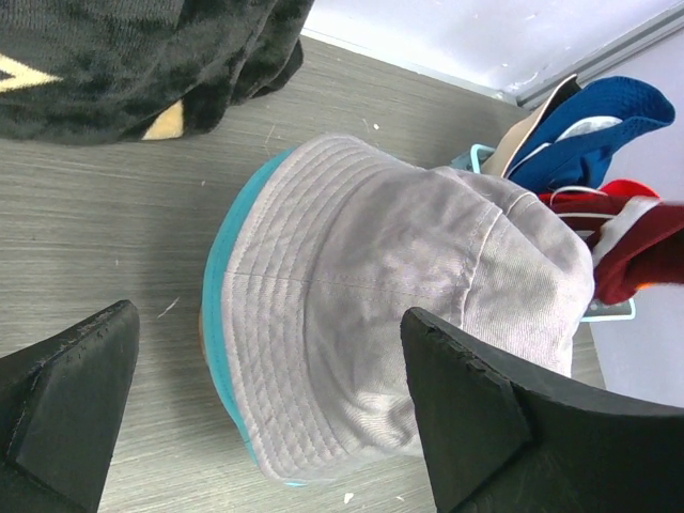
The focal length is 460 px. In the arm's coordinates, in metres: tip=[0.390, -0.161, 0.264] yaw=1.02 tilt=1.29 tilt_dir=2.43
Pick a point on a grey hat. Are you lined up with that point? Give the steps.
Grey hat: pixel (360, 235)
Going straight down, the gripper lands at: (108, 386)
Gap right in the image ≈ 0.074 m
Gap up in the image ≈ 0.059 m
Image right, in the arm's axes = (cos(yaw), sin(yaw)) = (cos(1.02), sin(1.02)) = (0.523, 0.852)
Image up, in the arm's axes = (-sin(yaw), cos(yaw)) = (-0.852, 0.523)
Move = gap right * image right + gap up * image up = 0.074 * (0.523, 0.852) + 0.059 * (-0.852, 0.523) = (-0.012, 0.094) m
Goal = tip + move = (0.390, -0.161) + (-0.012, 0.094) = (0.378, -0.067) m
Length of the move = sqrt((-0.012)^2 + 0.094^2) = 0.095 m
Lined up (within 0.02 m)? 0.095 >= 0.02, so no
